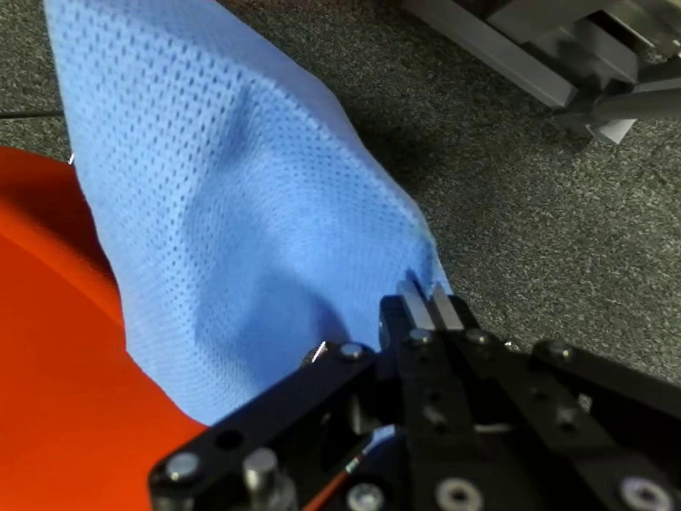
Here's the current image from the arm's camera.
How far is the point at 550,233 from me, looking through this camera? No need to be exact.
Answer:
1.04 m
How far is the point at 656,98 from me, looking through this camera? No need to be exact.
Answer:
0.71 m
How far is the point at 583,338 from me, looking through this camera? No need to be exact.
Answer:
1.11 m
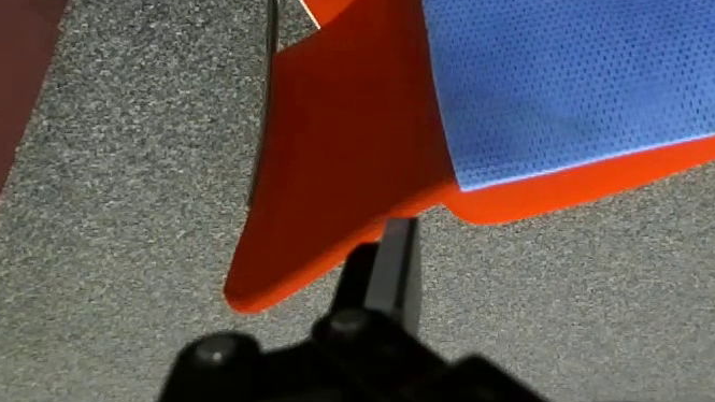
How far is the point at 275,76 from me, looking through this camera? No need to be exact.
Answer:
0.60 m
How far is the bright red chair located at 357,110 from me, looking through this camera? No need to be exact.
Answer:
0.47 m
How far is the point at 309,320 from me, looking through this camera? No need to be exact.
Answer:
2.06 m
